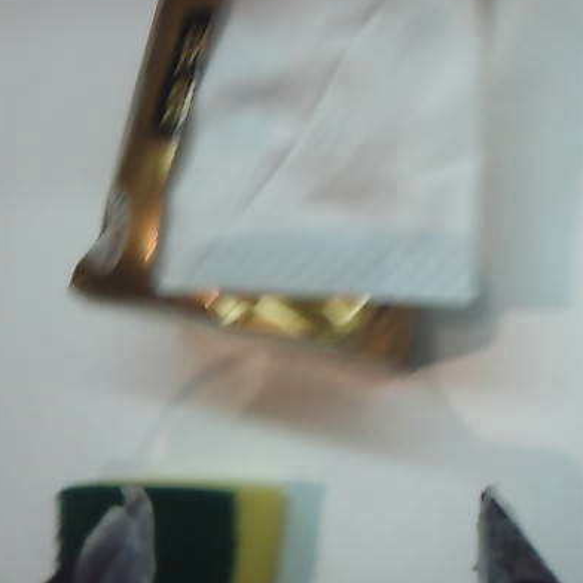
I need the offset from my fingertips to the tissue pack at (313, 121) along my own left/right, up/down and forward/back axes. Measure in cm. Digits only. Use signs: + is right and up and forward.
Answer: [-1.1, 1.5, 10.5]
